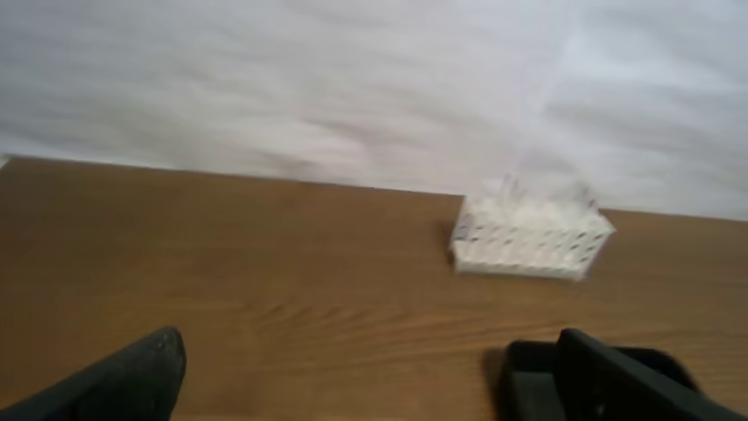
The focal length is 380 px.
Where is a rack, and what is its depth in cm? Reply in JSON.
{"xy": [532, 235], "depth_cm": 46.3}
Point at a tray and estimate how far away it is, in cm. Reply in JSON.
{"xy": [528, 368], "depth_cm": 38.3}
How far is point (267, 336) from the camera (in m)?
0.389
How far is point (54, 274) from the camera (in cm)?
42.0
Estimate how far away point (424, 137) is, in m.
0.598
